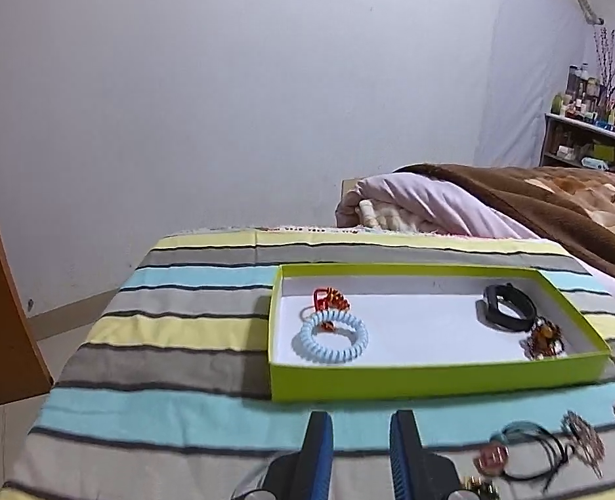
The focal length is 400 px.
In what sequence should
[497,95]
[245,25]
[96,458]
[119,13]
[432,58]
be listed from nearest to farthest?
[96,458] < [119,13] < [245,25] < [432,58] < [497,95]

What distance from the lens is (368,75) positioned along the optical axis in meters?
1.46

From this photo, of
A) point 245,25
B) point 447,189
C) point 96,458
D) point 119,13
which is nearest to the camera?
point 96,458

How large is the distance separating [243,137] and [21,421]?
1.11m

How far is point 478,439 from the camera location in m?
0.23

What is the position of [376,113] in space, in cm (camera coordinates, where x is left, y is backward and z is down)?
(-26.2, -155.4, -55.7)

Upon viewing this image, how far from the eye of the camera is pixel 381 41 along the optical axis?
4.674 ft

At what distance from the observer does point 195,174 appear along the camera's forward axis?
1.30 meters

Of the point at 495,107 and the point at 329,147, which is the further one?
the point at 495,107

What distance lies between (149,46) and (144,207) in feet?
1.71

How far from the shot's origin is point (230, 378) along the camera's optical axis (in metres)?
0.29

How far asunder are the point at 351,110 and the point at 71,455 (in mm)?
1481

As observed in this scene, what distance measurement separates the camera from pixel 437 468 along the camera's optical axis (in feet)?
0.27

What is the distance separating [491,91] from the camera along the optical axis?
5.964 feet

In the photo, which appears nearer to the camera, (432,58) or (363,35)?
(363,35)

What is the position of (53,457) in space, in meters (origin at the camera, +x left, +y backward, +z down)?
(0.179, -0.207, 0.128)

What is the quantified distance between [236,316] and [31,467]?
22.4 cm

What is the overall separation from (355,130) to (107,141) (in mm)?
907

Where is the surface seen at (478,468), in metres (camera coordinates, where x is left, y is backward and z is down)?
(-0.105, -0.208, 0.134)

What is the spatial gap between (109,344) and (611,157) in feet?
8.86

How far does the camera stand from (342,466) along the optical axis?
0.21 metres

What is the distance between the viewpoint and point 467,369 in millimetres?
253

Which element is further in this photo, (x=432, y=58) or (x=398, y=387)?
(x=432, y=58)
